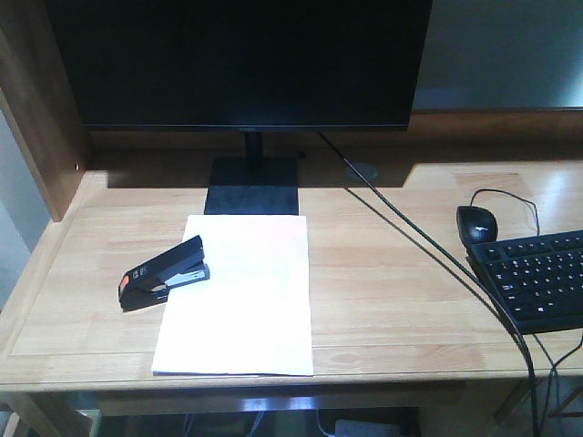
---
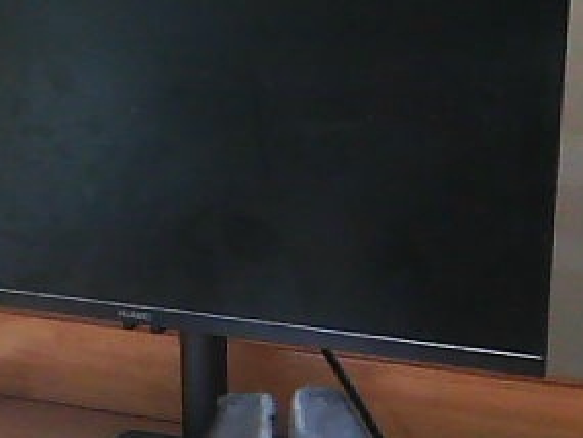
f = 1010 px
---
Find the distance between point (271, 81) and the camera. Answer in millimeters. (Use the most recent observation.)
about 613 mm
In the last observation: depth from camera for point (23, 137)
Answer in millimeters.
about 682 mm
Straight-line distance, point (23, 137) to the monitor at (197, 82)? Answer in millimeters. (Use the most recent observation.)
about 137 mm
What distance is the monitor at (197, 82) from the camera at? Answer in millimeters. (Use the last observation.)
about 630 mm
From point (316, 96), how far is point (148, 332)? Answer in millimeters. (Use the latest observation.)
about 347 mm
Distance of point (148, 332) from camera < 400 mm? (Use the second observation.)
no
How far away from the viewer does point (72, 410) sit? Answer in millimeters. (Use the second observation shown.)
about 909 mm
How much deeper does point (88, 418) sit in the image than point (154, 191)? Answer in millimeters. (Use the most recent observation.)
about 237 mm
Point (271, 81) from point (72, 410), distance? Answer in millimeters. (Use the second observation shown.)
about 434 mm
